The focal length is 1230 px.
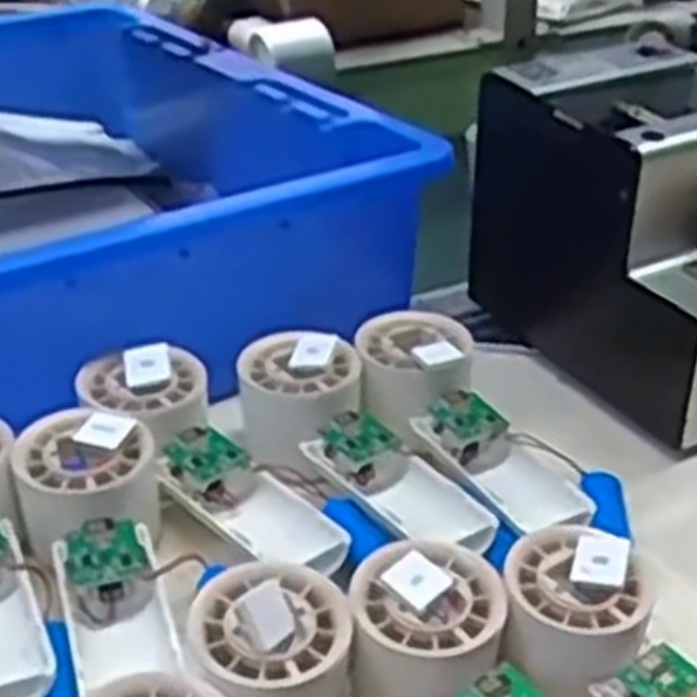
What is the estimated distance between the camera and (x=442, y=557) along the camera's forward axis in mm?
458

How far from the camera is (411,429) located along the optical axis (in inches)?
22.77

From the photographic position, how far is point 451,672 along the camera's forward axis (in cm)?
43.2

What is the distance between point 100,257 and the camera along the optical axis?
1.824 feet

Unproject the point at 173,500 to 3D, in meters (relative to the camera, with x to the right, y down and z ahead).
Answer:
(-0.079, 0.069, 0.560)

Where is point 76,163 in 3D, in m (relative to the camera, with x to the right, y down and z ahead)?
(-0.180, -0.123, 0.852)

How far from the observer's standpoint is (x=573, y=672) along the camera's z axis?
0.438m

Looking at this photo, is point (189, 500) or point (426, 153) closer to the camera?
point (189, 500)

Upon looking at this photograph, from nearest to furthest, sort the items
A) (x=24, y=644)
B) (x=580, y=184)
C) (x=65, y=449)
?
(x=24, y=644)
(x=65, y=449)
(x=580, y=184)

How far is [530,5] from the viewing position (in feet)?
4.045

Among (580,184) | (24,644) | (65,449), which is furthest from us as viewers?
(580,184)

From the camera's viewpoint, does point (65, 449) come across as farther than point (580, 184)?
No

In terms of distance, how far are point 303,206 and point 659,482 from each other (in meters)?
0.222

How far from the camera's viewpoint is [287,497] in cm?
54.2

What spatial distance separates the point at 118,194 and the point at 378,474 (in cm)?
34.3

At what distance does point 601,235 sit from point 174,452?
0.240m

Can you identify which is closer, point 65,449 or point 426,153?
point 65,449

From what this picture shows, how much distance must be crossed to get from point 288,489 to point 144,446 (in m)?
0.065

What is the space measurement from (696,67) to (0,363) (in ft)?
1.295

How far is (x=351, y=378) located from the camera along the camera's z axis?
582mm

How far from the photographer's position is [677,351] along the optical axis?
1.925 ft

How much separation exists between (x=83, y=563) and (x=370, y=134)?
1.052 ft

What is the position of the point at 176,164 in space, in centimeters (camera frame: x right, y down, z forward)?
(-11.7, -12.5, 86.5)
